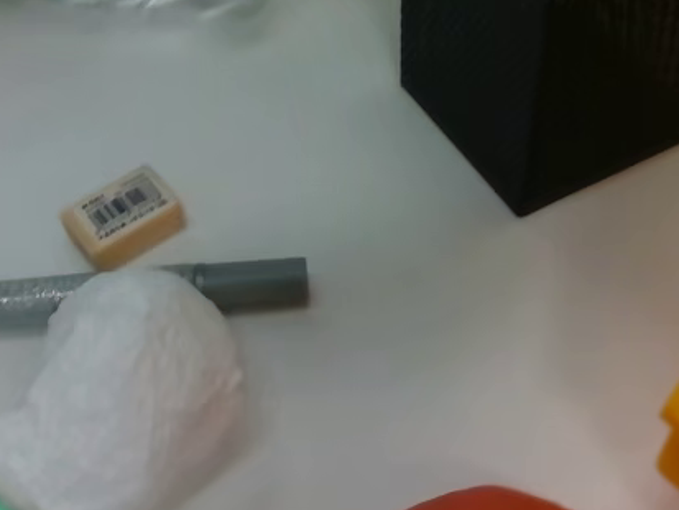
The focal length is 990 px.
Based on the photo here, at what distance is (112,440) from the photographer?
0.231m

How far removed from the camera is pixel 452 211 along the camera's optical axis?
1.013 feet

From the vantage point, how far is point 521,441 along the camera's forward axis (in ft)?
0.859

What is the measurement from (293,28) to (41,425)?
0.613 feet

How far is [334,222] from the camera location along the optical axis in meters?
0.308

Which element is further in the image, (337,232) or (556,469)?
(337,232)

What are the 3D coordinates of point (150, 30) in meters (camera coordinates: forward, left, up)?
(0.366, 0.070, 0.084)

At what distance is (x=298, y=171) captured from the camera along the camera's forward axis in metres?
0.321

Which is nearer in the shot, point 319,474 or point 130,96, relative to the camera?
point 319,474

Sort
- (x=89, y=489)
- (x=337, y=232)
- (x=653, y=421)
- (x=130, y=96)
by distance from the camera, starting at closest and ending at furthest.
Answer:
(x=89, y=489) → (x=653, y=421) → (x=337, y=232) → (x=130, y=96)

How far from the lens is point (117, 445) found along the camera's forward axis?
23.1 centimetres

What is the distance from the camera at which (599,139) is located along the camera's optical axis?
0.962 feet

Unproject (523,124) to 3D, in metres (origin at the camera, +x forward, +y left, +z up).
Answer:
(0.278, -0.051, 0.036)

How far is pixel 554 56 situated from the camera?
0.839ft

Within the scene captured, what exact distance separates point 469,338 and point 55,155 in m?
0.151

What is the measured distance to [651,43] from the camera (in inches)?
10.67

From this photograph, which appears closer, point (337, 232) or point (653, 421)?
point (653, 421)

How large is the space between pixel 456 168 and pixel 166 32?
124 mm

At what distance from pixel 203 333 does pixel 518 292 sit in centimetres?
9.6

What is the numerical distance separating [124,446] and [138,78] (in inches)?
6.37

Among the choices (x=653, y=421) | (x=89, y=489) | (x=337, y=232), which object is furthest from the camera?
(x=337, y=232)

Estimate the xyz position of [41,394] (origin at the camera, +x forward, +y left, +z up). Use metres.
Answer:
(0.236, 0.071, -0.033)

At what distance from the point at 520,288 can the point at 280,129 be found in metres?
0.098
